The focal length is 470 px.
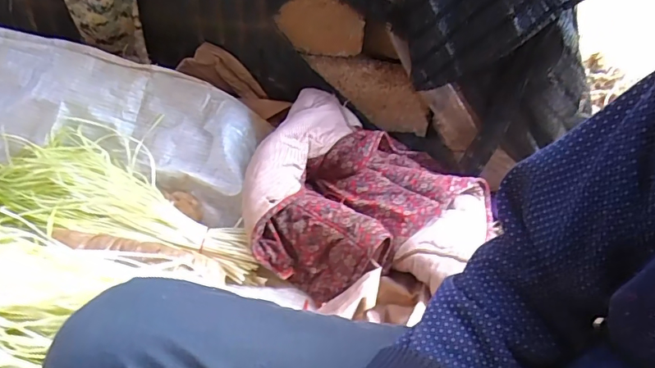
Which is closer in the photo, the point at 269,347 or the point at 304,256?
the point at 269,347

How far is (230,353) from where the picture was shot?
327 millimetres

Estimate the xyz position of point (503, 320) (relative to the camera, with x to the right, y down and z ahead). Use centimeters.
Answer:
(12.8, 9.9, 35.6)

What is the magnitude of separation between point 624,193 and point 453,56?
0.690m

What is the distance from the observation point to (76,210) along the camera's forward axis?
0.836 metres

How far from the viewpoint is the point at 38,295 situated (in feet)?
2.001

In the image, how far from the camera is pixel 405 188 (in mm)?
928

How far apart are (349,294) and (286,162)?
0.911 ft

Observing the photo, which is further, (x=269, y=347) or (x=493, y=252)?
(x=493, y=252)

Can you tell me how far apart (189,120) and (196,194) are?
6.69 inches

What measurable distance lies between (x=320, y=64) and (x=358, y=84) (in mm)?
96

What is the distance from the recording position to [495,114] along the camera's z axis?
1.027 m

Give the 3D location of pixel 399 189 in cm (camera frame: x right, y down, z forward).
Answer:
(13.9, 1.1, 92.8)

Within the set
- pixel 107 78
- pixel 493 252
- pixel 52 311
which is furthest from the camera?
pixel 107 78

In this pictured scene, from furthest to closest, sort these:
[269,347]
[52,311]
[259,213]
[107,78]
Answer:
[107,78]
[259,213]
[52,311]
[269,347]

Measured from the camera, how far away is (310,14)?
3.210ft

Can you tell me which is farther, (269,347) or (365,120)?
(365,120)

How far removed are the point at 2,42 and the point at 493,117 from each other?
1062mm

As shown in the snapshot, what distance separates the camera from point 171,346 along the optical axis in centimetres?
31.3

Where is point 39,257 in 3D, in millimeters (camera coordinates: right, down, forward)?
(-419, 108, 666)

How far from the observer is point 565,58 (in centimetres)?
94.1

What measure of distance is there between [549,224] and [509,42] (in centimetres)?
66.0

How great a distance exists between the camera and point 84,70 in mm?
933
